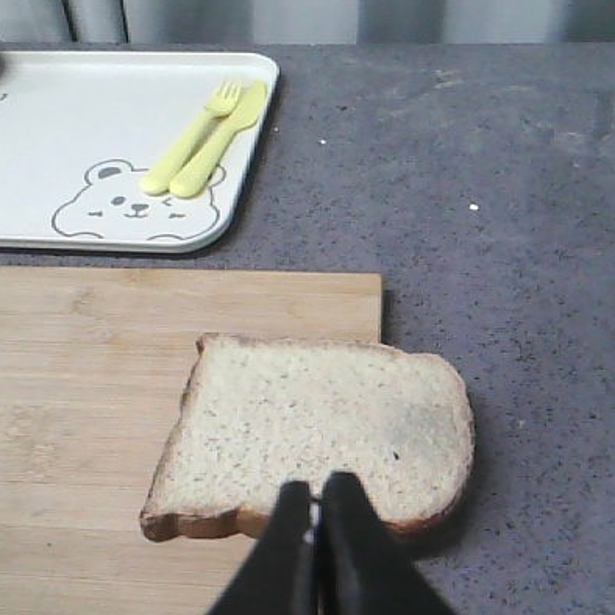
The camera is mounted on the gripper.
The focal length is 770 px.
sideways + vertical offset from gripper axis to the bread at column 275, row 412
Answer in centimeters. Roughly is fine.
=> Left: 2 centimeters and down: 9 centimeters
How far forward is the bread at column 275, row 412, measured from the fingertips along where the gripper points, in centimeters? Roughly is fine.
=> About 22 centimeters
